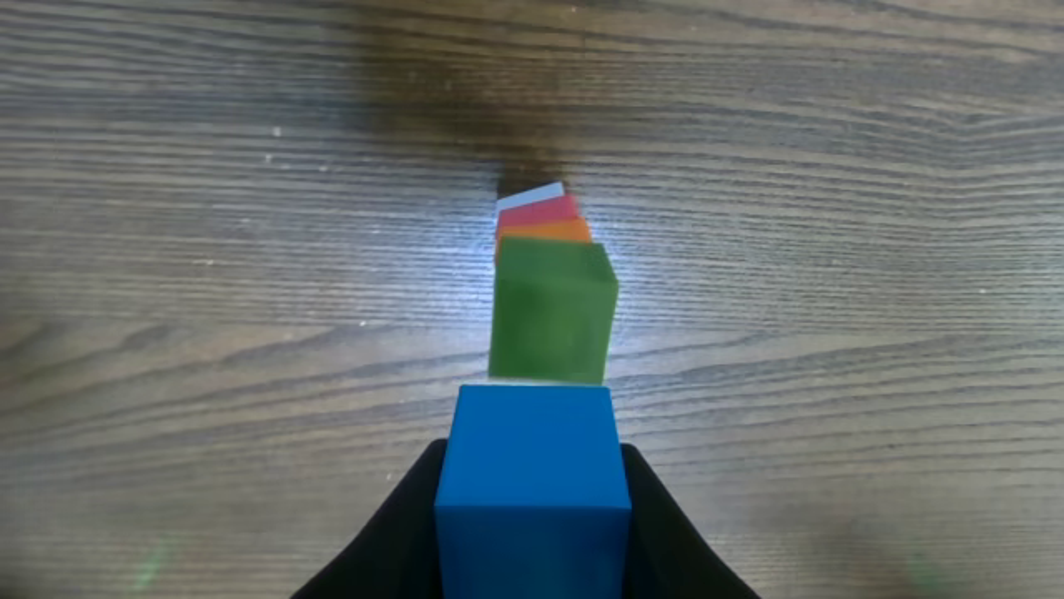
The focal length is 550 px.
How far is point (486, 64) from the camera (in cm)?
19.0
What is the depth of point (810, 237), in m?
0.216
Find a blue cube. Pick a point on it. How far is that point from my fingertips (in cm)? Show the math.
Where the fingertips would meet: pixel (531, 473), depth: about 9.9 cm
Blue cube: pixel (534, 504), depth: about 7.0 cm
Ahead = object depth - fingertip depth = 7.0 - 9.9 = -2.9 cm
Right of the fingertips: about 0.0 cm
Down from the fingertips: about -0.5 cm
Straight-line distance = sqrt(ahead^2 + right^2 + down^2) = sqrt((-2.9)^2 + 0.0^2 + (-0.5)^2) = 2.9 cm
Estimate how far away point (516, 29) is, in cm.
18.5
